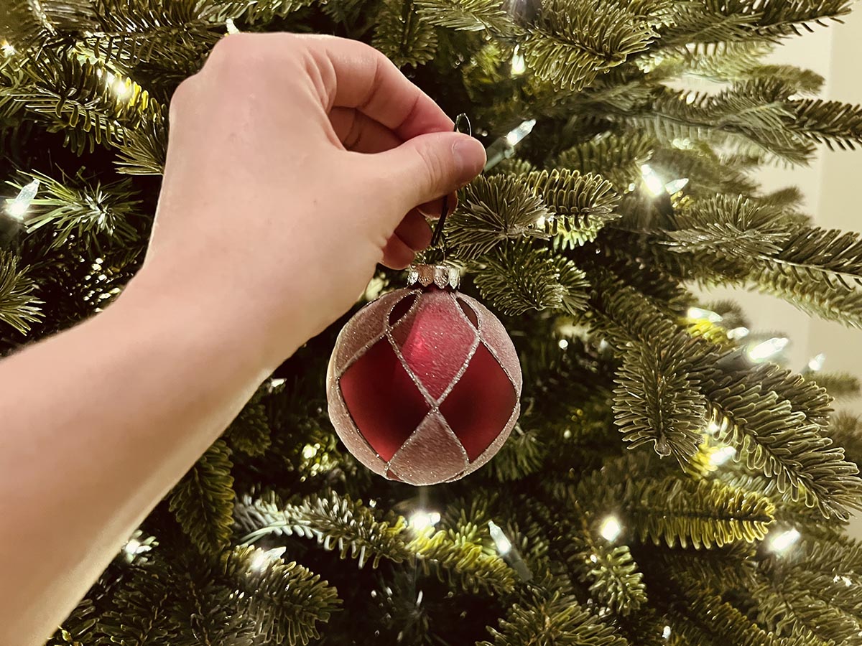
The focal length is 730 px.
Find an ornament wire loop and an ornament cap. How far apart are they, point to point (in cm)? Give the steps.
Ornament wire loop: pixel (447, 198), depth ≈ 27.9 cm
Ornament cap: pixel (434, 275), depth ≈ 26.6 cm
Difference across the image ≈ 3.1 cm
Depth difference = 27.9 - 26.6 = 1.3 cm
Straight-line distance = √(difference across the image² + depth difference²) = √(3.1² + 1.3²) = 3.4 cm
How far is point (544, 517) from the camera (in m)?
0.355
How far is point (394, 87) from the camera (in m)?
0.280
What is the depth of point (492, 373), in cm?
25.6
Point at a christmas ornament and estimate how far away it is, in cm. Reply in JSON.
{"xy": [423, 382], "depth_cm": 24.7}
